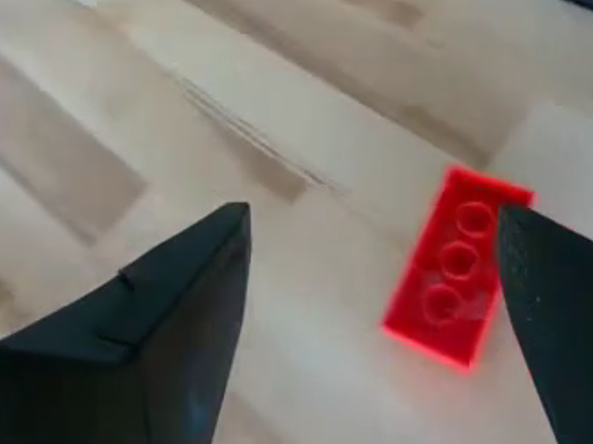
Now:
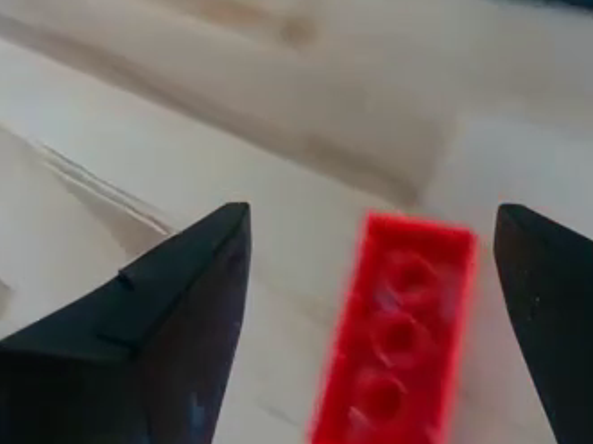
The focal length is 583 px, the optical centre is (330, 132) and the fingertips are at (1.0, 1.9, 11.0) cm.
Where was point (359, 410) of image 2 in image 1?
[422, 309]
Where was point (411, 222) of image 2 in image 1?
[484, 179]
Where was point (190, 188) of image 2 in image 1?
[300, 128]
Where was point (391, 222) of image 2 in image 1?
[468, 177]
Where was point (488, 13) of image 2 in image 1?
[572, 25]
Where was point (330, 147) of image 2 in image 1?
[421, 112]
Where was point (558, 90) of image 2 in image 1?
out of view
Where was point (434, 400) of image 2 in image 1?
[482, 309]
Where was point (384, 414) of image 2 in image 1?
[441, 314]
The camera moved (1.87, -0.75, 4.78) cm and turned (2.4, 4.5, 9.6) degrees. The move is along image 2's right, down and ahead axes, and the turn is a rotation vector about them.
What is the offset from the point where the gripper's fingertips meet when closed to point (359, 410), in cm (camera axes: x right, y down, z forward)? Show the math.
In image 1: (422, 309)
Lens distortion: small
Corrected for the turn = (422, 309) rotated by (-2.4, -4.5, -9.6) degrees = (407, 320)
Disparity in y = 320 − 410 = -90 px
Pixels from centre = 320 − 132 = 188 px
Depth = (focal length × move down − pixels from centre × move ahead) / disparity = (583 × (-0.75) − 188 × 4.78) / (-90) = (-437.25 − 898.64) / (-90) = -1335.89 / (-90) = 14.8 cm
Right of the camera = (x − centre x) × depth / focal length = (359 − 330) × 14.8 / 583 = 0.7 cm
Down from the camera = (y − centre y) × depth / focal length = (410 − 132) × 14.8 / 583 = 7.1 cm
Offset = (right, down, depth) − fingertips = (0.7, 7.1, 14.8) − (1.0, 1.9, 11.0) = (-0.3, 5.2, 3.8) cm
Would the fingertips close on that exact spot? no
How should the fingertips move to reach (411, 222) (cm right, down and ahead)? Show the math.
In image 1: (484, 179)
Lens distortion: small
Corrected for the turn = (484, 179) rotated by (-2.4, -4.5, -9.6) degrees = (444, 180)
Disparity in y = 180 − 222 = -42 px
Pixels from centre = 180 − 132 = 48 px
Depth = (focal length × move down − pixels from centre × move ahead) / disparity = (583 × (-0.75) − 48 × 4.78) / (-42) = (-437.25 − 229.44) / (-42) = -666.69 / (-42) = 15.9 cm
Right of the camera = (x − centre x) × depth / focal length = (411 − 330) × 15.9 / 583 = 2.2 cm
Down from the camera = (y − centre y) × depth / focal length = (222 − 132) × 15.9 / 583 = 2.5 cm
Offset = (right, down, depth) − fingertips = (2.2, 2.5, 15.9) − (1.0, 1.9, 11.0) = (1.2, 0.6, 4.9) cm
Would the fingertips close on that exact spot? no
